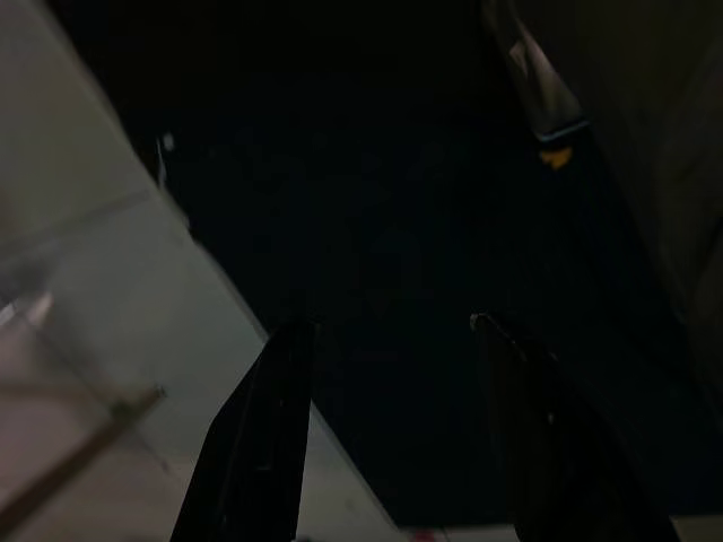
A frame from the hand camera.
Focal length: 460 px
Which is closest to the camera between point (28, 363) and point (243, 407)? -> point (243, 407)
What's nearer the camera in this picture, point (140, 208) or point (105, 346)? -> point (140, 208)
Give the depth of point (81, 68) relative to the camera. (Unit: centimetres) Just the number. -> 59.5
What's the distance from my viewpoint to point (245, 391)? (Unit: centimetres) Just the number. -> 8.1
